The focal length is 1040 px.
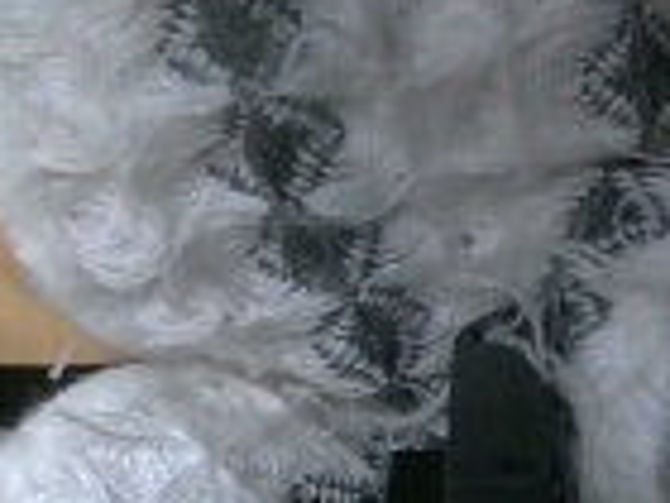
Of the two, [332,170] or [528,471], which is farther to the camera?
[332,170]

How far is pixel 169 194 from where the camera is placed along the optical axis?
9.8 cm

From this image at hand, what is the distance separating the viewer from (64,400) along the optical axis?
100 mm

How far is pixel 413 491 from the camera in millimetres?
85

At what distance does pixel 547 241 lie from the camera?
0.302ft

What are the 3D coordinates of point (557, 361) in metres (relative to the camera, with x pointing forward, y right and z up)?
(0.088, 0.019, -0.010)

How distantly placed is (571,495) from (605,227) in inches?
0.95

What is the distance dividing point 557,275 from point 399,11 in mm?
27

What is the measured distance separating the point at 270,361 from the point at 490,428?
2.6 centimetres

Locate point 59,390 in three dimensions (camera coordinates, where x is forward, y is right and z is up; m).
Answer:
(0.102, -0.025, -0.013)

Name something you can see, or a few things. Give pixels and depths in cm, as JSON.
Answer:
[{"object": "white patterned cloth", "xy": [390, 155], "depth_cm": 9.6}]

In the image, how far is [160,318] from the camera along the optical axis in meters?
0.099

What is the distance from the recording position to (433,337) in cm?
9.5

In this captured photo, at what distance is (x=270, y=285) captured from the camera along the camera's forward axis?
0.097 meters

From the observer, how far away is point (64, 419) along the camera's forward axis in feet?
0.323

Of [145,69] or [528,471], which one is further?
[145,69]
